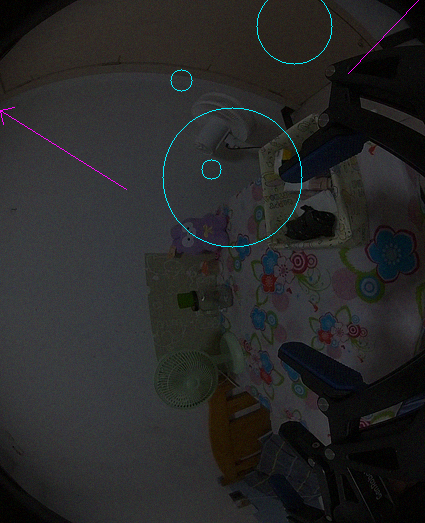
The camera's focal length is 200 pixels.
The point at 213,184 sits eighty-six centimetres from the camera.
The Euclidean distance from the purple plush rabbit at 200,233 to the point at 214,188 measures twenty-nine centimetres.
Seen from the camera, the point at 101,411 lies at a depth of fifty-seven centimetres.
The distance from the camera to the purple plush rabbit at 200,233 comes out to sixty-nine centimetres.
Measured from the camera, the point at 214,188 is eighty-six centimetres away.
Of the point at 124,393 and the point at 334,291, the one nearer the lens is the point at 334,291.
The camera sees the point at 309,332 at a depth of thirty-nine centimetres.
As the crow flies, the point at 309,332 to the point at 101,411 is eighty-nine centimetres.
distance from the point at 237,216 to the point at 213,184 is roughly thirty-two centimetres
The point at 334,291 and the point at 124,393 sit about eighty-four centimetres from each other.
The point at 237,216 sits sixty-four centimetres from the camera.
